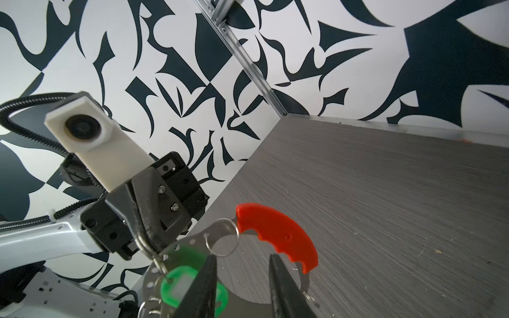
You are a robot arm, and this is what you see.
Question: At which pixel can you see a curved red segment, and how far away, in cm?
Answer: (x=275, y=233), 11.8 cm

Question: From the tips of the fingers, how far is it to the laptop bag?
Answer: The camera can't see the laptop bag from here.

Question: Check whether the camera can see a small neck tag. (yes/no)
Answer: No

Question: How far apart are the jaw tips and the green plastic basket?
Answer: I can't see the green plastic basket here.

